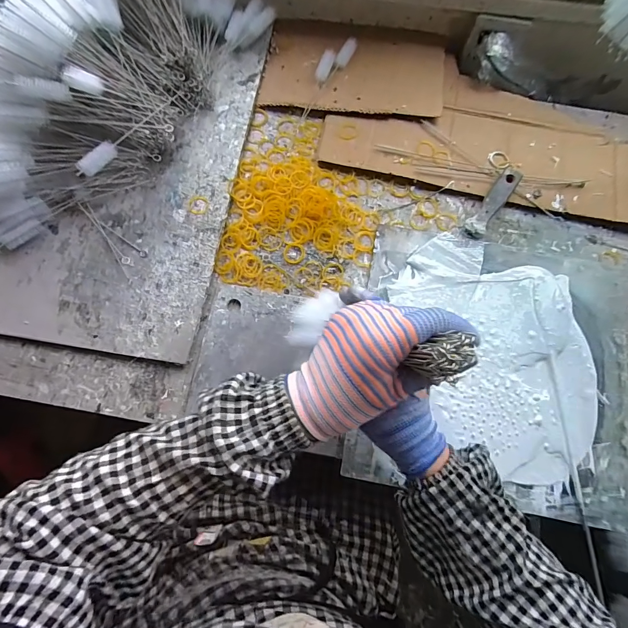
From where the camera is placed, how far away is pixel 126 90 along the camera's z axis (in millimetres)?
471

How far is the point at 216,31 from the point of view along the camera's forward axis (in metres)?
0.56

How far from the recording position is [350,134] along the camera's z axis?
21.50 inches

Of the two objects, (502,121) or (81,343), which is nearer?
(81,343)

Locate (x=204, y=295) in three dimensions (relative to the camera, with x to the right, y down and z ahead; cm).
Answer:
(-14.6, -2.5, 48.6)

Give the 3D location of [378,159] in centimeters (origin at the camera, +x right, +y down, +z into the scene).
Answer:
(9.4, -22.6, 53.6)

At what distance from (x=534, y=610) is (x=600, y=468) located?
0.761 feet

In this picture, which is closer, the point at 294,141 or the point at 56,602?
the point at 56,602

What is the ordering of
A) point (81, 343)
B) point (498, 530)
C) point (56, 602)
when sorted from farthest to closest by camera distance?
point (81, 343), point (498, 530), point (56, 602)

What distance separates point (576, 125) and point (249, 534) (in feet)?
2.45

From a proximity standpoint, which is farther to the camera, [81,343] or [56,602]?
[81,343]

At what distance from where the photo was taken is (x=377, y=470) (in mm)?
438

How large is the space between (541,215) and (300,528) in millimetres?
545

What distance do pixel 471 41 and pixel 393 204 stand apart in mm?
291

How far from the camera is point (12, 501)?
0.25 m

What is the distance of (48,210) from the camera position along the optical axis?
48.9 centimetres

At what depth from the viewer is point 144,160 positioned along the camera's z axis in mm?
511

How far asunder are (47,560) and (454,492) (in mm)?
298

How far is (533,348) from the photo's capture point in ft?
1.55

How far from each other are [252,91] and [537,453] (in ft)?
2.10

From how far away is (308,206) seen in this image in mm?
517

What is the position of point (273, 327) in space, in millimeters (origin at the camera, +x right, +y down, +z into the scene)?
(-53, 18, 478)

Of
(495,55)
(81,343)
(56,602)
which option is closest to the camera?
(56,602)
